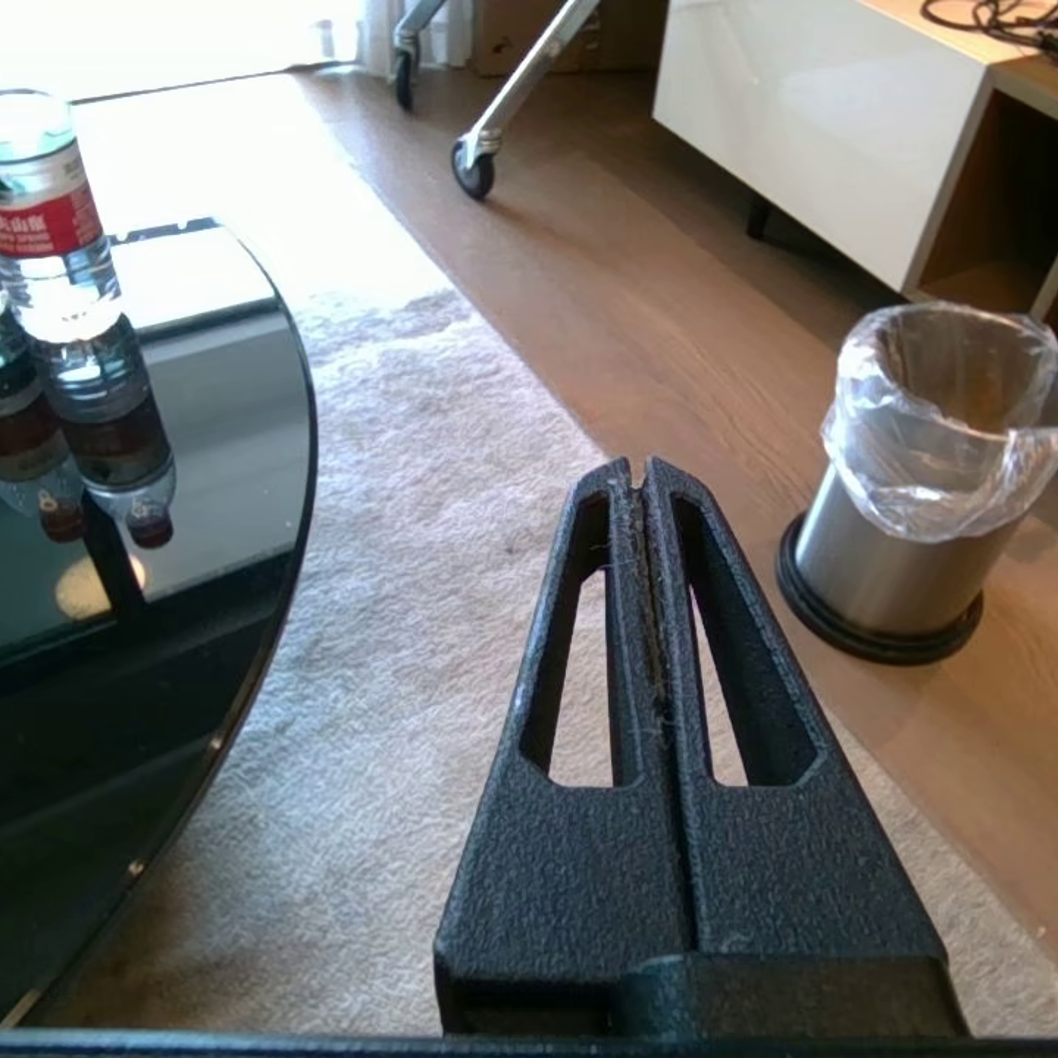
> How much is the width of the trash bin?
a. 2 inches b. 7 inches c. 4 inches
b
> What's your best estimate of how long the trash bin is?
a. 14 inches b. 8 inches c. 27 inches
a
> Which one is less deep in the scene, the trash bin or the bottle near (x=8, y=119)?
a. the bottle b. the trash bin
a
> Measure the straight-line distance from the bottle near (x=8, y=119) to the trash bin near (x=961, y=391).
a. 33 inches b. 54 inches c. 90 inches
a
